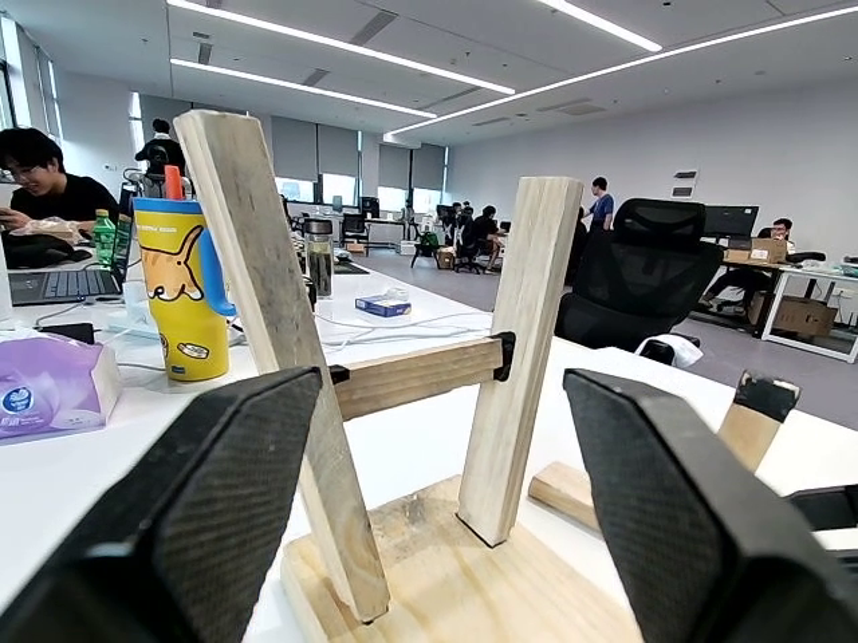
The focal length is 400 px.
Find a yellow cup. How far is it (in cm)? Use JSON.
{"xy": [170, 227], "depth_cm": 44.1}
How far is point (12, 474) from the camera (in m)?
0.310
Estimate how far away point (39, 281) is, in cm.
89.6
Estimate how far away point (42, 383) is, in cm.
35.9
